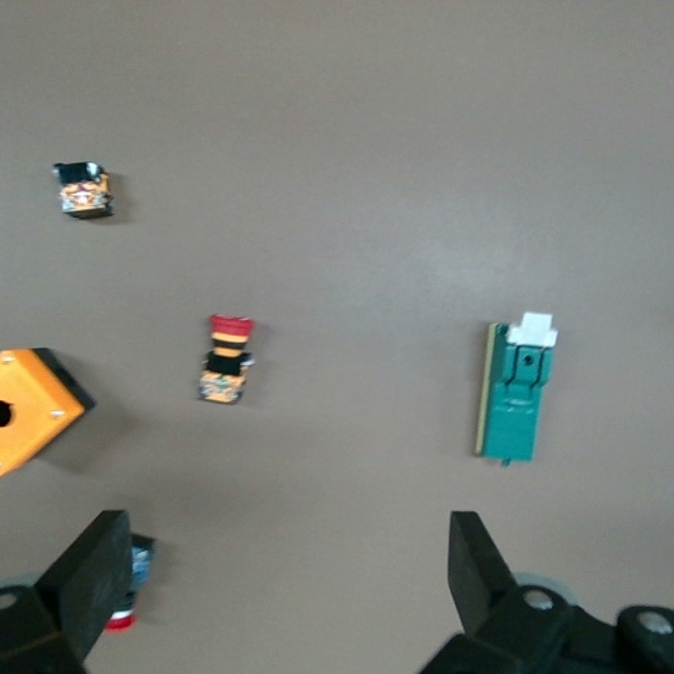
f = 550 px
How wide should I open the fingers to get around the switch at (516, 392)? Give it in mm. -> 52
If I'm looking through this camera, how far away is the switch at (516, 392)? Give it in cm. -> 47.5
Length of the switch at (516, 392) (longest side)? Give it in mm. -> 136
